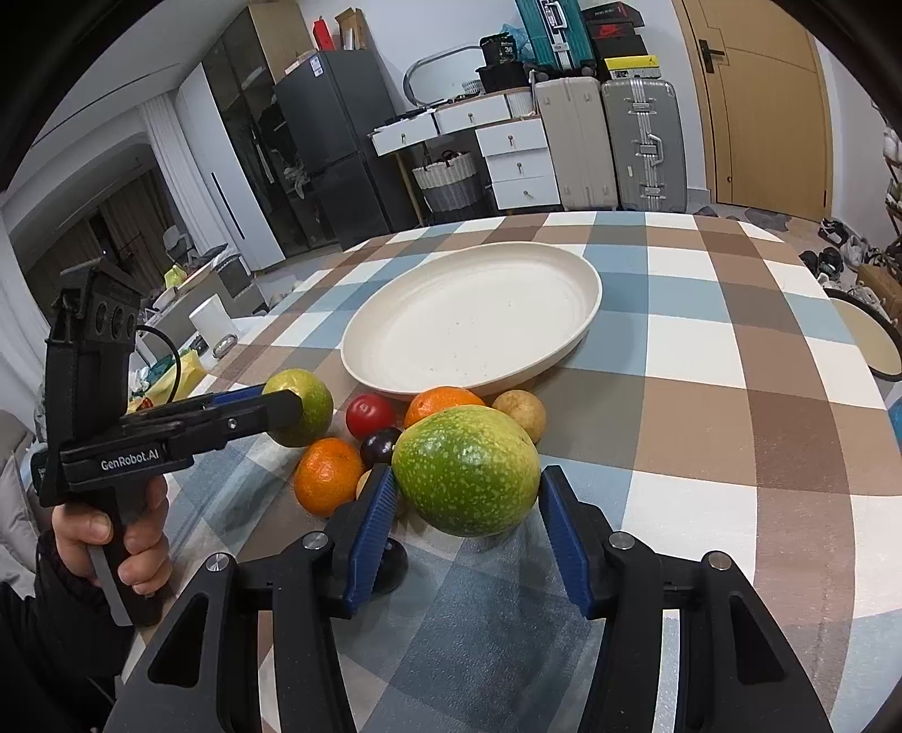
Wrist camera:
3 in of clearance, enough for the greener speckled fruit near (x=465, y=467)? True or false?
true

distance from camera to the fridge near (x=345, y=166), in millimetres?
I'd say 1882 mm.

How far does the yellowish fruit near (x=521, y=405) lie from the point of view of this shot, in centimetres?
Roughly 16.6 cm from the viewpoint.

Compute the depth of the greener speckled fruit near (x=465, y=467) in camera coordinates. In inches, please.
Somewhere near 4.2 in.

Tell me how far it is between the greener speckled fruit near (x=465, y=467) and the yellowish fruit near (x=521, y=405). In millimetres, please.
Roughly 68 mm in a straight line.

